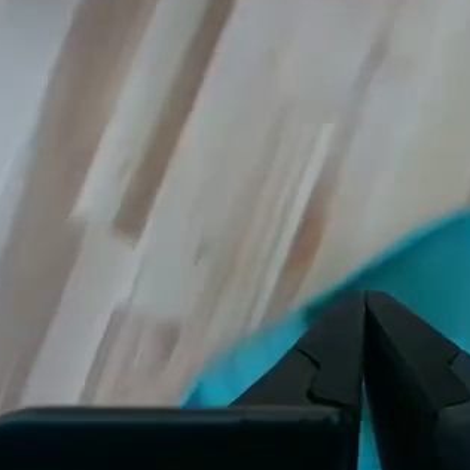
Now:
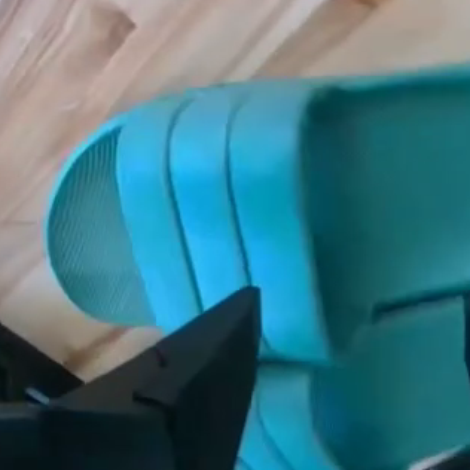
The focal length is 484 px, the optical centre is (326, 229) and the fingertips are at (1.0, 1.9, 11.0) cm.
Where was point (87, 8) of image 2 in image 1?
[150, 332]
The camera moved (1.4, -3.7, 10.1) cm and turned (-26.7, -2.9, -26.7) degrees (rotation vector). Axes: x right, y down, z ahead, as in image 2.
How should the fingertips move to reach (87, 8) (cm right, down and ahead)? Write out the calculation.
In image 1: (150, 332)
Lens distortion: small
With the camera's turn undone = (150, 332) rotated by (26.7, 2.9, 26.7) degrees = (194, 22)
Shift in x = 194 - 87 = 107 px
Pixels from centre = 194 - 326 = -132 px
Depth = (focal length * move right - pixels from centre * move ahead) / shift = (484 * 1.4 - (-132) * 10.1) / 107 = (677.6 - (-1333.2)) / 107 = 2010.8 / 107 = 18.8 cm
Right of the camera: about -9.4 cm
Down from the camera: about -8.7 cm
From the fingertips = (right, down, depth) - fingertips = (-9.4, -8.7, 18.8) - (1.0, 1.9, 11.0) = (-10.4, -10.6, 7.8) cm
Between the fingers? no
